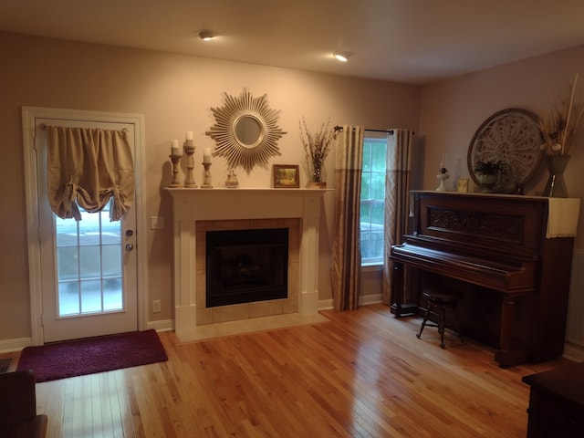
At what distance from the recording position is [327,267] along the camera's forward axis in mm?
4816

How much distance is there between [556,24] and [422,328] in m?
2.69

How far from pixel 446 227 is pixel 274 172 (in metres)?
1.78

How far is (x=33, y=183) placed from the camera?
3523 millimetres

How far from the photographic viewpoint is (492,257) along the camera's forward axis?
367cm

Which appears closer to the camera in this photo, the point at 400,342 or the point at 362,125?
the point at 400,342

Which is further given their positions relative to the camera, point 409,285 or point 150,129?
point 409,285

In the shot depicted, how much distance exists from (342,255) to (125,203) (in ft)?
7.47

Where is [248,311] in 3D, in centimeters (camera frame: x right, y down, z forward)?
(-44, 95, 442)

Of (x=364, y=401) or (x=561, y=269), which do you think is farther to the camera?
(x=561, y=269)

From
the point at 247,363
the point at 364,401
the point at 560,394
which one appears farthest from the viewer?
the point at 247,363

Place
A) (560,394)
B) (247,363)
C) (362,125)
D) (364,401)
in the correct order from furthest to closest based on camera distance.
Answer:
(362,125) → (247,363) → (364,401) → (560,394)

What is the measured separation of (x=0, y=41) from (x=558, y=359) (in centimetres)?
515

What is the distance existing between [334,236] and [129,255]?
2095 mm

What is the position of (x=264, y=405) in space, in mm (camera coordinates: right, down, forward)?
(-181, 1215, 2812)

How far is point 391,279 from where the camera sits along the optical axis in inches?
196

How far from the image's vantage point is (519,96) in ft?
13.0

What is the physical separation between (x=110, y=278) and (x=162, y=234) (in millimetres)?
600

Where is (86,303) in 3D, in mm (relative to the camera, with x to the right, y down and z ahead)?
(-1823, 748, 3826)

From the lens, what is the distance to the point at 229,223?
4238 mm

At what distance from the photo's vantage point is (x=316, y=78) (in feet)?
14.9

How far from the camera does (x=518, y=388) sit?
3.11 m

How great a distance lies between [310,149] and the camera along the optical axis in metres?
4.57
